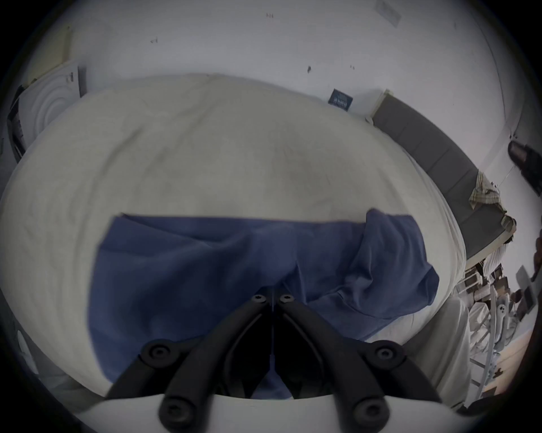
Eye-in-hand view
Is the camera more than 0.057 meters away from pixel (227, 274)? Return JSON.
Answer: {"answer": true}
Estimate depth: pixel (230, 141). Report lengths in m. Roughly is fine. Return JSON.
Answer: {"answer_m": 0.25}
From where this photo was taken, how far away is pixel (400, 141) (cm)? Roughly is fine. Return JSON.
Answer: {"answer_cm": 70}
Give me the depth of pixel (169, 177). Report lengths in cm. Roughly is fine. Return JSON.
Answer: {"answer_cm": 17}
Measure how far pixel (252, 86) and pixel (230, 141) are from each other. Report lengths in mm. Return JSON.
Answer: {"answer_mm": 532}
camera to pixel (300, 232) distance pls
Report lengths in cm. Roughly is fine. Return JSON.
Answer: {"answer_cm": 18}
